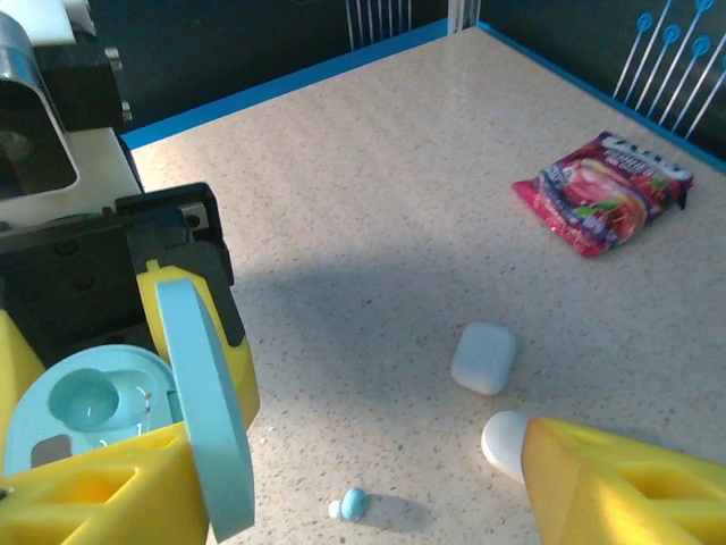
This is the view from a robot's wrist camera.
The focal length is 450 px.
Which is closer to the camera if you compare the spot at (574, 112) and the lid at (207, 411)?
lid at (207, 411)
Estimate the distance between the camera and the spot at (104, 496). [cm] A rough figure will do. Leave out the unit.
7
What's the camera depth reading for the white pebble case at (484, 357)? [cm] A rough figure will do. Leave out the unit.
35
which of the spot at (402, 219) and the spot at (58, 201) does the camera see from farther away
spot at (402, 219)
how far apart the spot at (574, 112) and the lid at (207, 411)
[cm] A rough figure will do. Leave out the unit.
61
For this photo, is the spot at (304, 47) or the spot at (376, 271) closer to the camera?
spot at (376, 271)
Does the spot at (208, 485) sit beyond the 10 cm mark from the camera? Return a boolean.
false
